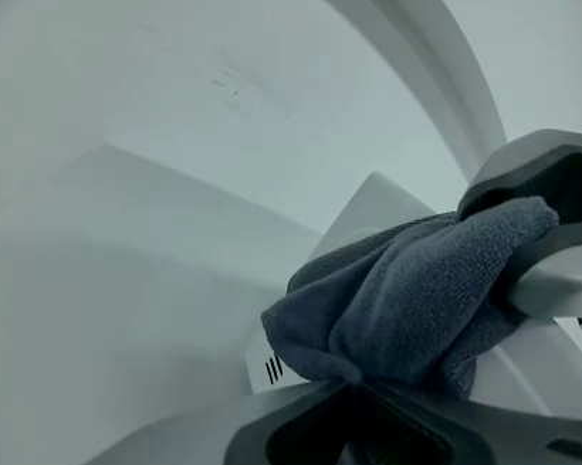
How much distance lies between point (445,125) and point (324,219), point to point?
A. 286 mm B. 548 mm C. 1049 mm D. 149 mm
B
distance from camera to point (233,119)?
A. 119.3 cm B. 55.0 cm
B
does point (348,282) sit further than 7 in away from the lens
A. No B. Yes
A
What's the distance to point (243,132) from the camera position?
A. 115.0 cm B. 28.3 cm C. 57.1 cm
C
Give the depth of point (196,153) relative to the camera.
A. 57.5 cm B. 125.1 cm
A
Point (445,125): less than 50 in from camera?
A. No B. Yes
B
